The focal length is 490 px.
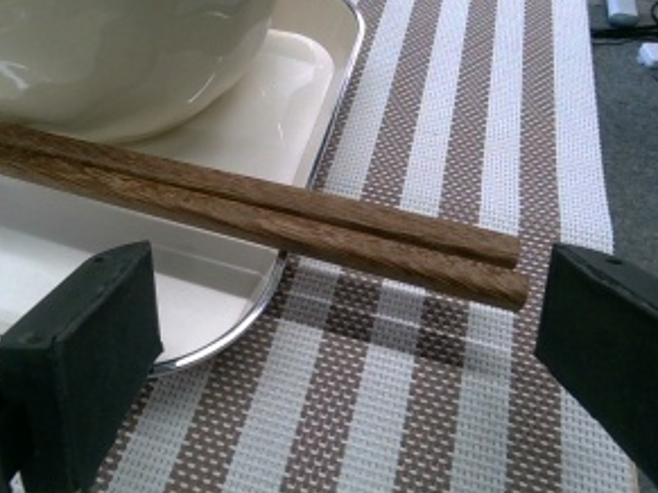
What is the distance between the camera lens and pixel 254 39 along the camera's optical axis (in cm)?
13.1

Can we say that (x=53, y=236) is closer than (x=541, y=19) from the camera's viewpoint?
Yes

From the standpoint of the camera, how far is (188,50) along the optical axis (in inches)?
4.35

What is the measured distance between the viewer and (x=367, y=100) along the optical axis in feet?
0.562

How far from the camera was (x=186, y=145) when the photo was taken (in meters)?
0.151

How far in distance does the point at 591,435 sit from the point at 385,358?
0.048 meters

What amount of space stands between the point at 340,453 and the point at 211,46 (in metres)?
0.097

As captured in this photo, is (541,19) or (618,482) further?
(541,19)

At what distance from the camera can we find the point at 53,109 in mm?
112

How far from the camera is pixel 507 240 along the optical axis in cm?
9.4

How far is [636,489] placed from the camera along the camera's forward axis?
10.7 centimetres

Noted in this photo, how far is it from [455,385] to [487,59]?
129 millimetres

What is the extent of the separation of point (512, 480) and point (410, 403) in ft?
0.084

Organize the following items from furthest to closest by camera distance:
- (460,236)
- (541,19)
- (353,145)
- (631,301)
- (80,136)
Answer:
(541,19) → (353,145) → (80,136) → (460,236) → (631,301)

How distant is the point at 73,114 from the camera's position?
0.345 ft

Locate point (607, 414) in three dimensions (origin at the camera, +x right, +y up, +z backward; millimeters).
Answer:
(42, -25, -76)

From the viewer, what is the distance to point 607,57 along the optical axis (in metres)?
1.189

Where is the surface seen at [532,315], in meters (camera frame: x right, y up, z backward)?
(0.052, -0.018, -0.129)

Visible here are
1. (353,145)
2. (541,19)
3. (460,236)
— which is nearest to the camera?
(460,236)

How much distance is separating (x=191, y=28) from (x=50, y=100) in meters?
0.037

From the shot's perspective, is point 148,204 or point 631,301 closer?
point 631,301

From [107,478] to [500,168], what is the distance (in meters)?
0.136

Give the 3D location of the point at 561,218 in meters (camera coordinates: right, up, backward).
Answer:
(0.068, 0.008, -0.147)
